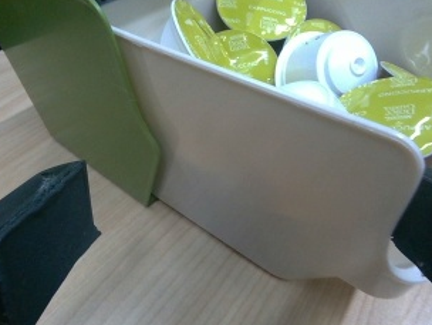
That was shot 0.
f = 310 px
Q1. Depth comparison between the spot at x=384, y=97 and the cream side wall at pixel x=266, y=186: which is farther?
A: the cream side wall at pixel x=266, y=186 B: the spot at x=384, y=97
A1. B

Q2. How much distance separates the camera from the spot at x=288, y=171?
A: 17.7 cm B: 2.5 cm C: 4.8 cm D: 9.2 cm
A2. D

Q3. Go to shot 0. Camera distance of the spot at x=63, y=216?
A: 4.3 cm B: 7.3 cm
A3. B

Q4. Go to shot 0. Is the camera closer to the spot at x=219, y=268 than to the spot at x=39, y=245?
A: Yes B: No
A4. B

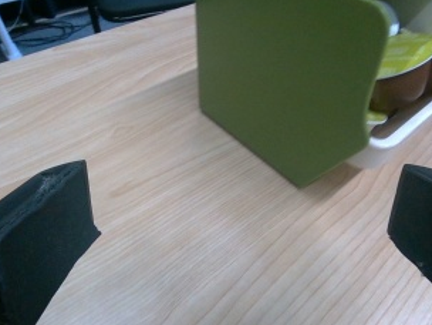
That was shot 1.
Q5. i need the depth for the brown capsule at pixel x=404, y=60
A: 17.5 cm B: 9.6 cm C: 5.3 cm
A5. A

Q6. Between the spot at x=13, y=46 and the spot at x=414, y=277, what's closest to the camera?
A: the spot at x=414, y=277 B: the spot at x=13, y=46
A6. A

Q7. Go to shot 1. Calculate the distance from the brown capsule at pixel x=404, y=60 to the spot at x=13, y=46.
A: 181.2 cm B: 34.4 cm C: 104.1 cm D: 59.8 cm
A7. A

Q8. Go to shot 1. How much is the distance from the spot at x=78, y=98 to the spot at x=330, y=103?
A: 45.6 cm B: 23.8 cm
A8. B

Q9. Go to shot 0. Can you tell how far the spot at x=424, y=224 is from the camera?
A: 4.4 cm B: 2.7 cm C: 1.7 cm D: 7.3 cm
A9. D

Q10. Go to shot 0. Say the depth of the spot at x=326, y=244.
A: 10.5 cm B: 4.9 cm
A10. A

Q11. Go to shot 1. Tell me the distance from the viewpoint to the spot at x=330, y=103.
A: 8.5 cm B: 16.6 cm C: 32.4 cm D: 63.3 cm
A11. B

